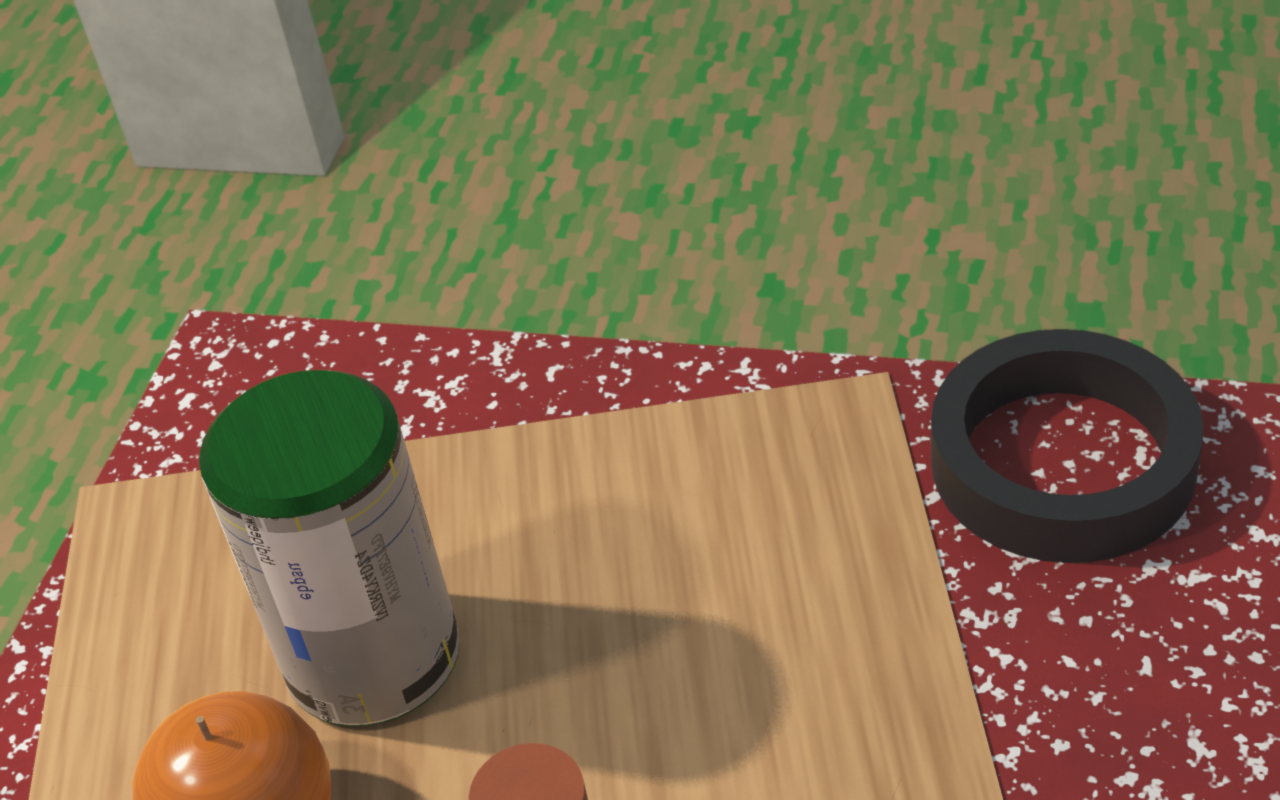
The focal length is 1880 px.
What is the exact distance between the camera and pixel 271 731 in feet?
2.01

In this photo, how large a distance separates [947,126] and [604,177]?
0.44 meters

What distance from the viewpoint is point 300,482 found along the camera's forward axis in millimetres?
596

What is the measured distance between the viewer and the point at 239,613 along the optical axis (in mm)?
721

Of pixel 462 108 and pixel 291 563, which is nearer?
pixel 291 563

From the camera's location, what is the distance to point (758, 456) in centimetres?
74.9

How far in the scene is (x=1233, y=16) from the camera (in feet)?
8.09

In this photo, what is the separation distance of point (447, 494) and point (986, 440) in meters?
0.21

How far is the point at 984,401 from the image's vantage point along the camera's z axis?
745 mm

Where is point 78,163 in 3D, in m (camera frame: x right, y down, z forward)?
(-0.751, -0.316, 2.514)

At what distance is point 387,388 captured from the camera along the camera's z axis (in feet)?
2.63

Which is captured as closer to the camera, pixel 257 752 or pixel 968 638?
pixel 257 752

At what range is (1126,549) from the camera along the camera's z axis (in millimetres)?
694

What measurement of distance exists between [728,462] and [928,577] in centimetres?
9.7

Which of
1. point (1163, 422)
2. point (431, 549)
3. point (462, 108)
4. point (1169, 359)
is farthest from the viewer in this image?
point (462, 108)

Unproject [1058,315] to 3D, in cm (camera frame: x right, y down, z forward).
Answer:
(46.9, -9.5, 210.6)

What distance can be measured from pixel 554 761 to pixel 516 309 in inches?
68.49

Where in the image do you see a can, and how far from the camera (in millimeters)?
[333,544], 604 millimeters
